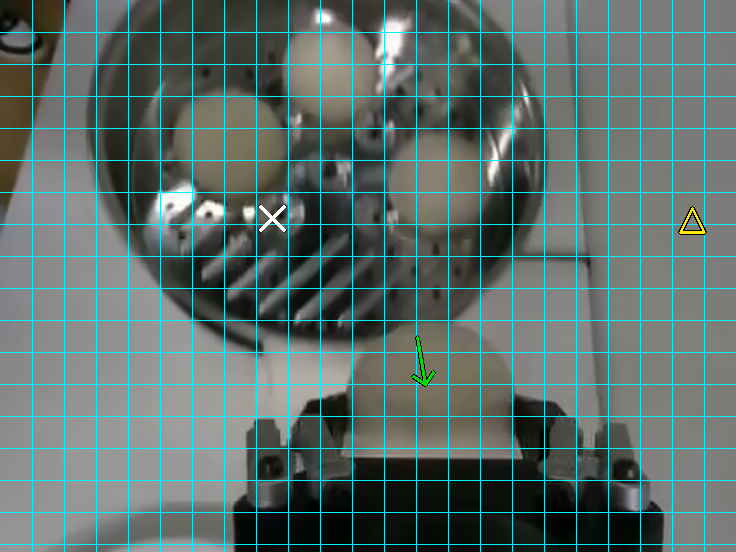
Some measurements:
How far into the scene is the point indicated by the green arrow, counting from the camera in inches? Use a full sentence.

Along the camera's viewing axis, the point indicated by the green arrow is 9.0 in out.

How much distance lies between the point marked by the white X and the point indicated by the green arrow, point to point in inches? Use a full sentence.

The 3D distance between the point marked by the white X and the point indicated by the green arrow comes to 8.5 in.

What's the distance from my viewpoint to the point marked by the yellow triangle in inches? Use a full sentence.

The z-distance from the camera to the point marked by the yellow triangle is 17.1 in.

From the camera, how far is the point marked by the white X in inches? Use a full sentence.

Seen from the camera, the point marked by the white X lies at a depth of 15.9 in.

